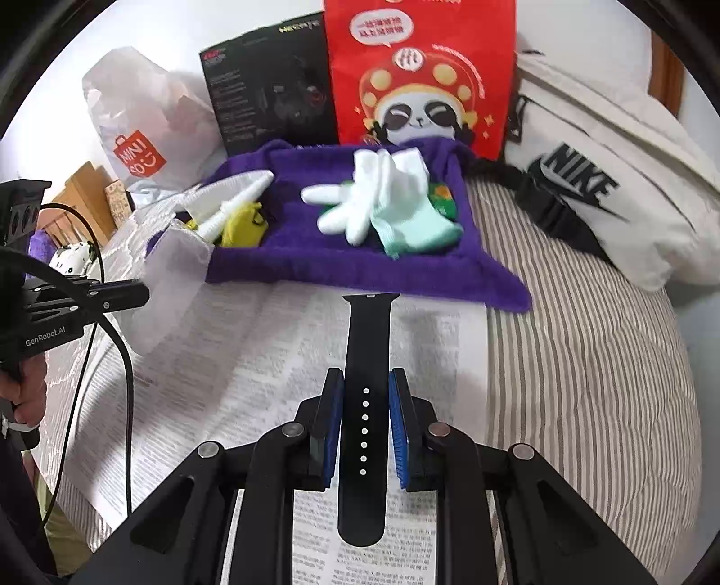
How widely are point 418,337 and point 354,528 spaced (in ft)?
0.436

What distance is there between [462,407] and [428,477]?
4.19 inches

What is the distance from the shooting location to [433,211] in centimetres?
22.3

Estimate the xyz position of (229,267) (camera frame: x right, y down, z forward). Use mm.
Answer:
(-121, -34, 223)

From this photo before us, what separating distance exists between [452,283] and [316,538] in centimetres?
19.1

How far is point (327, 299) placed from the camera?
0.217m

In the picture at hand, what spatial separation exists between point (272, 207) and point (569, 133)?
35.6 centimetres

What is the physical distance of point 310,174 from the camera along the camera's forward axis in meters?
0.335

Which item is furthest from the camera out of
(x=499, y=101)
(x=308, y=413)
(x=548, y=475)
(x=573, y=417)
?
(x=499, y=101)

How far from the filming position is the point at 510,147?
0.284m

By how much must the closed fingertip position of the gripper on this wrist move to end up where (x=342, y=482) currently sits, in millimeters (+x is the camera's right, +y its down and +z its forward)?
(-11, 34, -36)

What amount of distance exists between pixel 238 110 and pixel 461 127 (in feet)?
1.095

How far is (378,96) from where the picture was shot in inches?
11.02

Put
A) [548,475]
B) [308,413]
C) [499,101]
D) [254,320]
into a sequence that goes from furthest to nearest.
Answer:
[499,101] → [254,320] → [308,413] → [548,475]

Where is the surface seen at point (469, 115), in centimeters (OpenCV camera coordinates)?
(13.0, -23.9, 26.9)

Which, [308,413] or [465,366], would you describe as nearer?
[308,413]

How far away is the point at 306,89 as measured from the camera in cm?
29.1

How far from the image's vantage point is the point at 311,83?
282mm

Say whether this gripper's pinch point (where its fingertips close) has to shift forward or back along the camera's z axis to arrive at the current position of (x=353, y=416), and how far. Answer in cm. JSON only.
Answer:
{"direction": "back", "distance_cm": 1.9}

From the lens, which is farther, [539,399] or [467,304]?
[467,304]

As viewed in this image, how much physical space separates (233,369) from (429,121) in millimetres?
351

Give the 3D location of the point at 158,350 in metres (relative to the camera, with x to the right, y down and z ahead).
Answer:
(-0.189, 0.041, 0.197)

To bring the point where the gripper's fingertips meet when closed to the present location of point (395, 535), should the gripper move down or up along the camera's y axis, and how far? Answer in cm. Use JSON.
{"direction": "down", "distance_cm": 9.2}

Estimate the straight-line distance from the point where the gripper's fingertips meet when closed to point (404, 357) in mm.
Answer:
59

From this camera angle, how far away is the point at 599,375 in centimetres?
15.8

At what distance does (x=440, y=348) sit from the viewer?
184 millimetres
